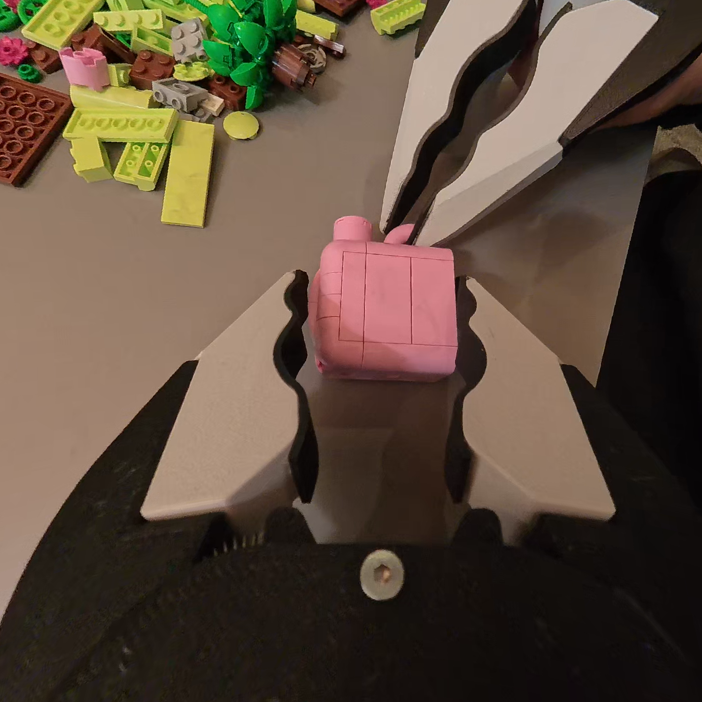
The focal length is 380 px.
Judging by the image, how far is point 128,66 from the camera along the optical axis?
0.172 metres

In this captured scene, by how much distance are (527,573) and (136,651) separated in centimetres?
4.8

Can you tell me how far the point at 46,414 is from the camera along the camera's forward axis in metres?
0.147

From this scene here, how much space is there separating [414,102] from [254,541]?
14.4 cm

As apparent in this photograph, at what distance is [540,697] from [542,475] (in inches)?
1.23

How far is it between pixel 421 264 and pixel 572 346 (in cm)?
9.1

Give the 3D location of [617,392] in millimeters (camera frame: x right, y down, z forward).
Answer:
(125, 19, 167)

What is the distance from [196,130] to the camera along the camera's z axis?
16.7cm

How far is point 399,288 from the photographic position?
0.128m

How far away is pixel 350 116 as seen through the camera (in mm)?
185

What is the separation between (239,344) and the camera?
101mm

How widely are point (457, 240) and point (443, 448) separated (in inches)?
3.77

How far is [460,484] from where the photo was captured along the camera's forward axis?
80 mm

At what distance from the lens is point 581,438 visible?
0.233ft

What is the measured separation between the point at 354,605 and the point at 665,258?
8.89 inches

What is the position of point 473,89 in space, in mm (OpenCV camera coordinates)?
(47, -101, 132)

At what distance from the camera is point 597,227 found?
7.15 inches

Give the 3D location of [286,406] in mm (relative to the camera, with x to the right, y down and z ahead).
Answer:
(-13, 11, 83)
